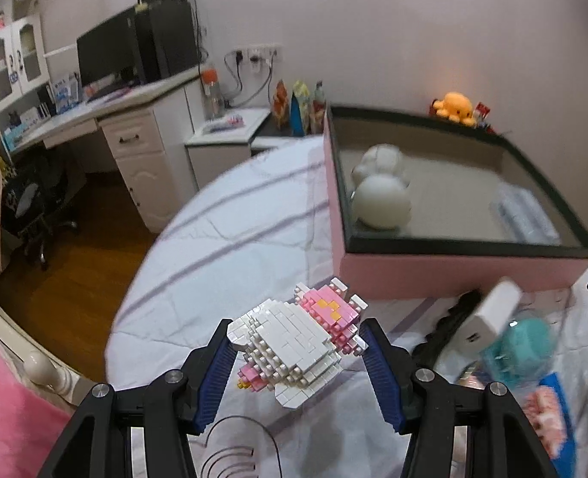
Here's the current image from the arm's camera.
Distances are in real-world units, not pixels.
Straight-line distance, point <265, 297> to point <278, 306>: 2.9 inches.
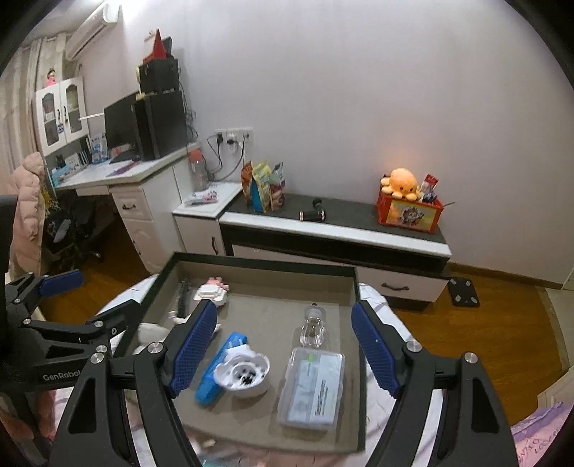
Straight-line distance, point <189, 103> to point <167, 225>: 29.8 inches.
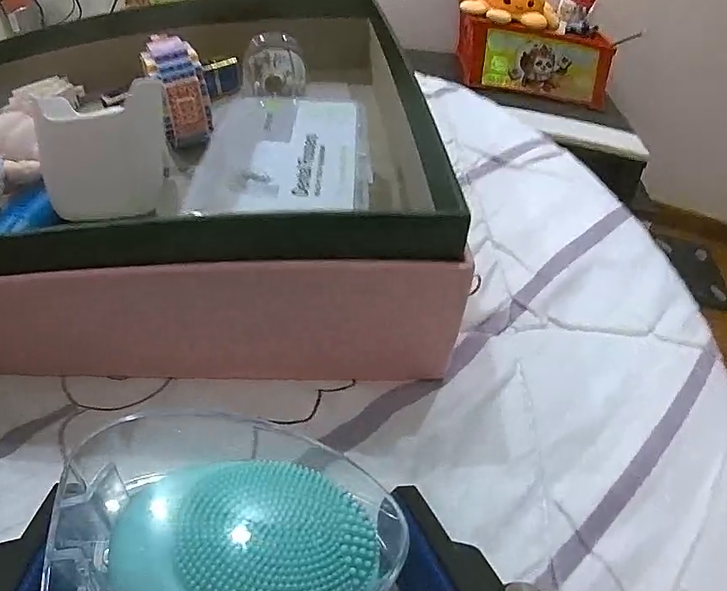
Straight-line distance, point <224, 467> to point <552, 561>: 3.4 inches.
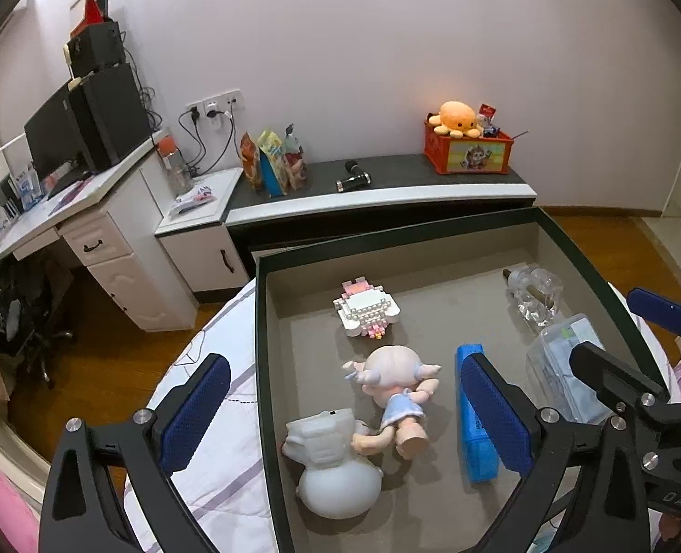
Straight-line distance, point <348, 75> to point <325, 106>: 6.2 inches.
